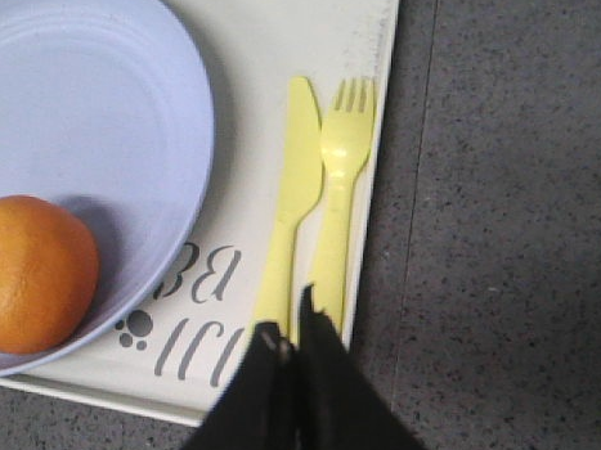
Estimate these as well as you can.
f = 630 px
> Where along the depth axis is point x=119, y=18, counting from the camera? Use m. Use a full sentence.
The camera sees point x=119, y=18 at a depth of 0.360 meters.
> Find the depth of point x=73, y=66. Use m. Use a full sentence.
From the lens, point x=73, y=66 is about 0.363 meters away.
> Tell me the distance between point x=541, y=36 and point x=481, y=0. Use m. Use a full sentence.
A straight line from point x=541, y=36 to point x=481, y=0 would be 0.036 meters long.
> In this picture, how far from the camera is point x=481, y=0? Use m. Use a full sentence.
The depth at point x=481, y=0 is 0.326 meters.
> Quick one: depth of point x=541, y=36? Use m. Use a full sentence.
The z-distance from the camera to point x=541, y=36 is 0.315 meters.
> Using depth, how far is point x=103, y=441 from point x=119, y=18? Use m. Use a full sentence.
Measured point to point, point x=103, y=441 and point x=119, y=18 are 0.229 meters apart.
